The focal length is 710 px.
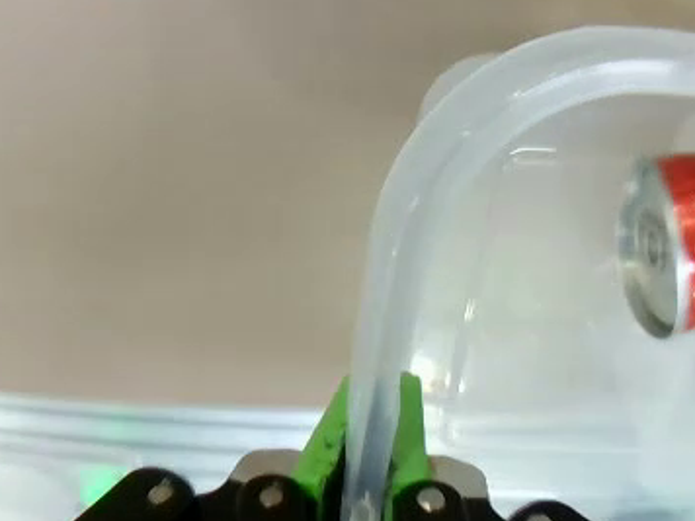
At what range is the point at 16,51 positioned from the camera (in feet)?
1.052

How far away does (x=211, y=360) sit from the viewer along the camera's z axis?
406mm

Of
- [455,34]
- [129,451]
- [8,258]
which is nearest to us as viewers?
[455,34]

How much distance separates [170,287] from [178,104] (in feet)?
0.342

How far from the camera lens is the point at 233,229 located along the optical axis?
37.0cm

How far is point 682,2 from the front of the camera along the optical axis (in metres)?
0.326

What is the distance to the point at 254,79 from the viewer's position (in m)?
0.336

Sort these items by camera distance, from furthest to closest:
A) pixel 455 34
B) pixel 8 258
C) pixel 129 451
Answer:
1. pixel 129 451
2. pixel 8 258
3. pixel 455 34

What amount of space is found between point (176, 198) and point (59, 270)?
0.084 meters

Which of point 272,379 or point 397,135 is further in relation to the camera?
point 272,379

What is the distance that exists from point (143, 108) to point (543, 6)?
0.674 ft

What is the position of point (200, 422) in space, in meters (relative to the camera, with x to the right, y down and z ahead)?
(-0.130, 0.144, 0.606)

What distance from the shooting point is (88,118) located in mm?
339

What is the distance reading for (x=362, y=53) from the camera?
0.333 metres

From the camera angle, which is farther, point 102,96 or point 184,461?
point 184,461

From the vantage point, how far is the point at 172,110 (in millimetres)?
340

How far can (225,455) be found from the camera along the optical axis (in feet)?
2.032

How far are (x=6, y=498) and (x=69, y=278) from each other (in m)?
0.339

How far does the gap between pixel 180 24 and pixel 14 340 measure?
0.216m

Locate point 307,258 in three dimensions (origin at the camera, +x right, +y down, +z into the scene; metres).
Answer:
(-0.021, -0.001, 0.380)

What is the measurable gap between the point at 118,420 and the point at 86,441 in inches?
1.74

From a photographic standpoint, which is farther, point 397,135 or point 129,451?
point 129,451

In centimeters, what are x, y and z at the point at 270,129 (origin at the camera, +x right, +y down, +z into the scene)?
(-3.8, -6.5, 34.7)
